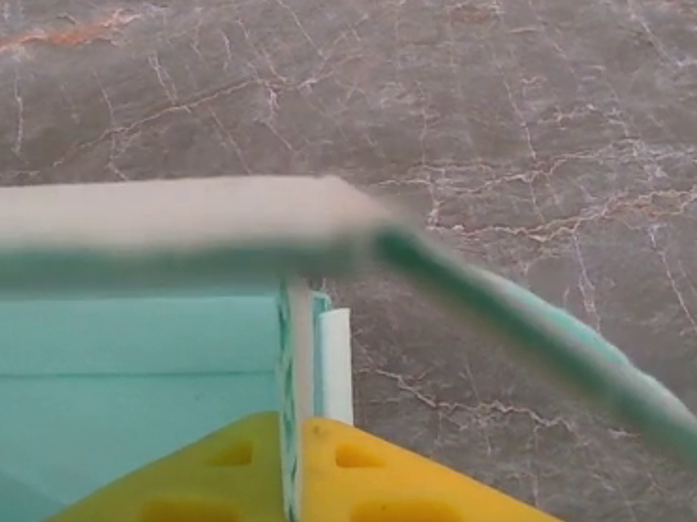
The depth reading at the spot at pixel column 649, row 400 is 7.5 in.
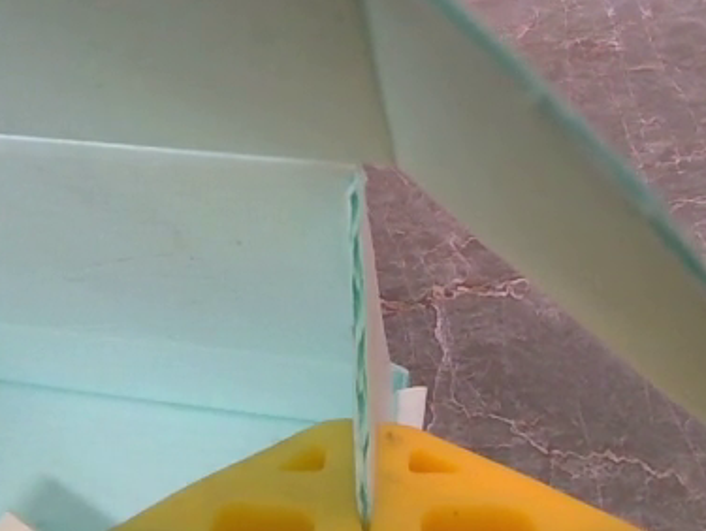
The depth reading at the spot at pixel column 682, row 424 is 7.4 in.
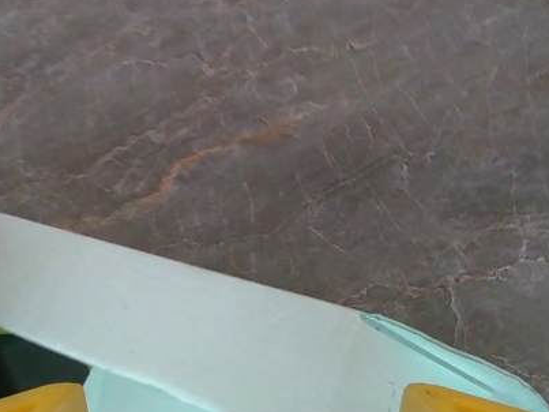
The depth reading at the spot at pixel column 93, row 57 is 13.0 in.
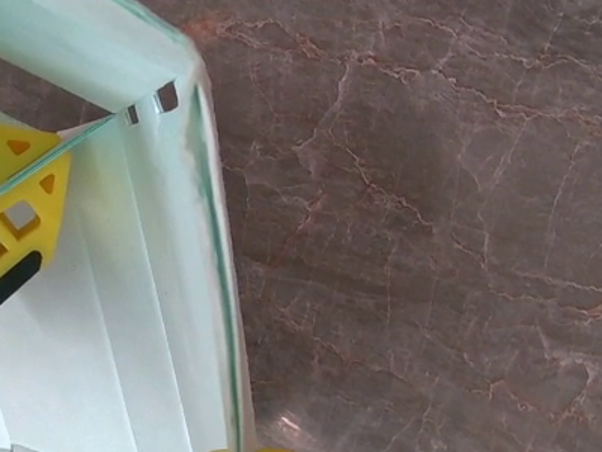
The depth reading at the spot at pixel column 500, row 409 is 10.1 in.
